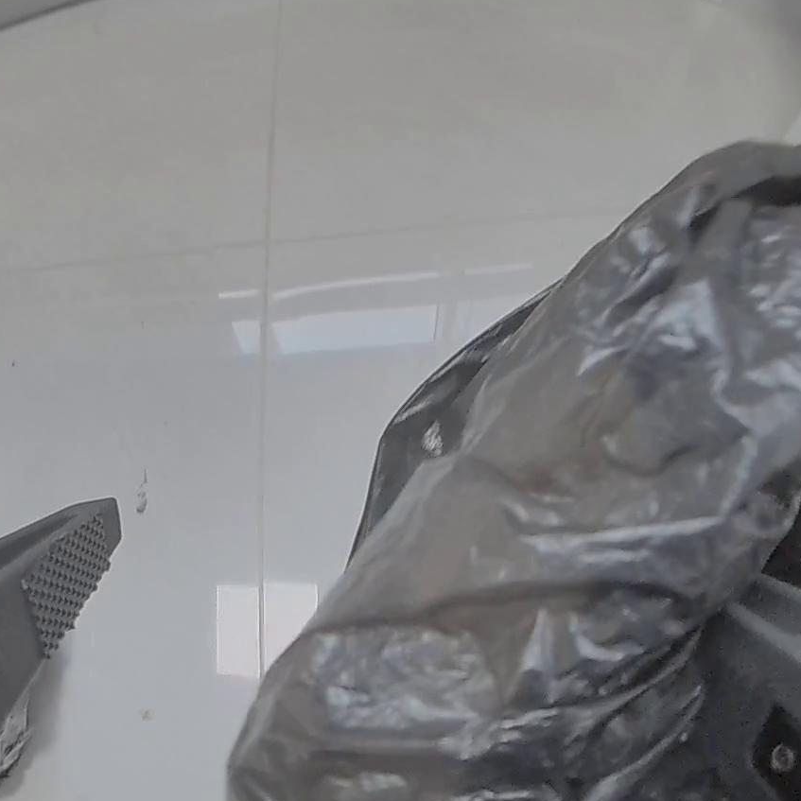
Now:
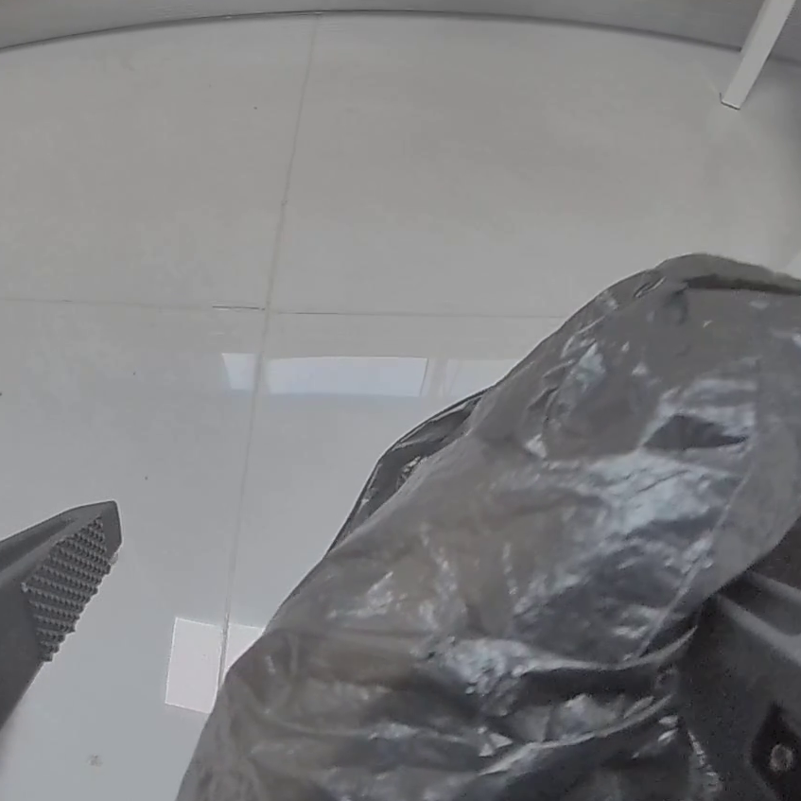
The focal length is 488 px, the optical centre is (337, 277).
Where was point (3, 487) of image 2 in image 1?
[27, 452]
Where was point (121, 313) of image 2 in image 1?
[123, 266]
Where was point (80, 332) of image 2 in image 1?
[85, 291]
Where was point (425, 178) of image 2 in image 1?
[409, 97]
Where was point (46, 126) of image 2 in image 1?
[27, 102]
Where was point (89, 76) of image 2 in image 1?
[62, 48]
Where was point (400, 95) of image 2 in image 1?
[375, 21]
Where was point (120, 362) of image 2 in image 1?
[127, 313]
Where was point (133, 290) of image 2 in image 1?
[132, 243]
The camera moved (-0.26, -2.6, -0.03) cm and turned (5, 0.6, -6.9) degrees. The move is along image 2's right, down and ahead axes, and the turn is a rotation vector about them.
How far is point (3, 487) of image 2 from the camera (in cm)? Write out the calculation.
Same point in image 1: (27, 452)
Lens distortion: too large to triangulate
Depth ≈ 29.3 cm
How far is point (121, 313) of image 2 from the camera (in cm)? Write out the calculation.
Same point in image 1: (123, 266)
Lens distortion: too large to triangulate
Depth ≈ 37.3 cm
